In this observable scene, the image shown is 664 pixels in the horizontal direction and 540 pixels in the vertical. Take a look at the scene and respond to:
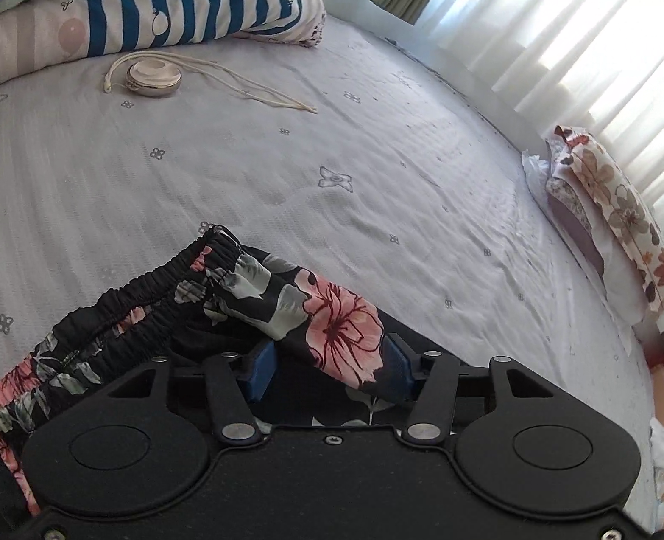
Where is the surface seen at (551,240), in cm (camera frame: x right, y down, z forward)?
(58.5, -7.5, 69.4)

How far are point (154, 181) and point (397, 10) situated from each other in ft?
4.448

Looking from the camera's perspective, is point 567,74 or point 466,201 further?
point 567,74

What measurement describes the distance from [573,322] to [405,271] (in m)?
0.480

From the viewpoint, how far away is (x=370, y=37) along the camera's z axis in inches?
41.03

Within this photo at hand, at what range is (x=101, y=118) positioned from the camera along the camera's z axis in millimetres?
199

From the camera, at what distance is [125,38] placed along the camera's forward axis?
0.242 meters

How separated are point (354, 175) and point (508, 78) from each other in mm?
1224

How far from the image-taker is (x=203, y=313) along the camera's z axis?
152mm

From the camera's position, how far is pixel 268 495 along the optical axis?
0.042 meters

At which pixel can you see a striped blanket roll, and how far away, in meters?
[164, 21], 0.267 meters

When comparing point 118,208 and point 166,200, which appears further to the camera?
point 166,200

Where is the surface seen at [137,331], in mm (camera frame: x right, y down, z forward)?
(-94, 30, 130)

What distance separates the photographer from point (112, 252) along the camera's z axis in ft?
0.521

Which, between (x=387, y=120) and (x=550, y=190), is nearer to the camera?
(x=387, y=120)

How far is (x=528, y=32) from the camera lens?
2.781 feet

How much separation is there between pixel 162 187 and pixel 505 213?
59.3 cm

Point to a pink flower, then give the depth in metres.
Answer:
[338,330], 0.177 metres

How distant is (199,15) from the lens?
30.6 centimetres
